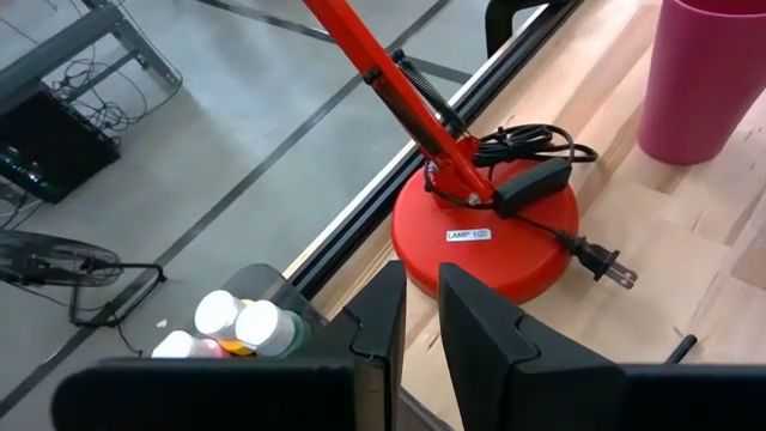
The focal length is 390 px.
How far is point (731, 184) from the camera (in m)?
0.29
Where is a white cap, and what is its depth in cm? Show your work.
Position in the image: (265, 322)
Edges: (242, 310), (289, 347)
Size in the image = √((289 - 242)² + (347 - 310)²) = 60 px
Actual size ≈ 3.5 cm
Depth = focal length · actual size / size in the image = 390 · 3.5 / 60 = 22.8 cm
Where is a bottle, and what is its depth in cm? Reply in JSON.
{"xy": [180, 346], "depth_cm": 22.5}
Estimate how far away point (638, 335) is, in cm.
25.1
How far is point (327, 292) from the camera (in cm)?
33.8
